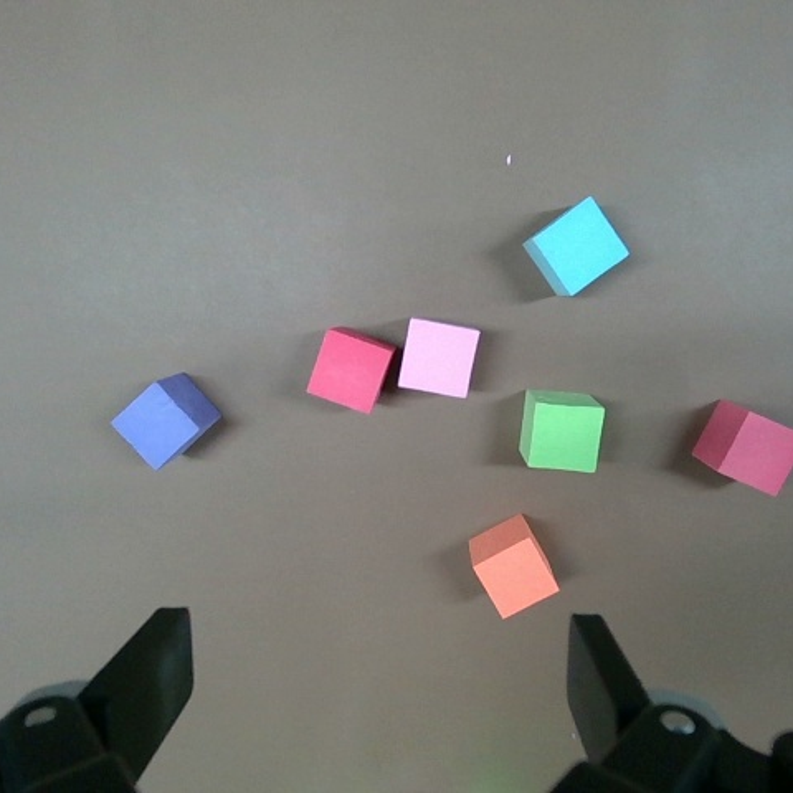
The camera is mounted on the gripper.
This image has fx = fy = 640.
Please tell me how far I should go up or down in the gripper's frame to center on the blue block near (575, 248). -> Up by 158 millimetres
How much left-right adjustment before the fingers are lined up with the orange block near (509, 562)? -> Right by 90 millimetres
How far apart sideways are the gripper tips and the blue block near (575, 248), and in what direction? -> Right by 138 millimetres
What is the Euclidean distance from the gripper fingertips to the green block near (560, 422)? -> 421 millimetres
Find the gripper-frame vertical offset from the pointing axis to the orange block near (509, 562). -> Down by 118 millimetres
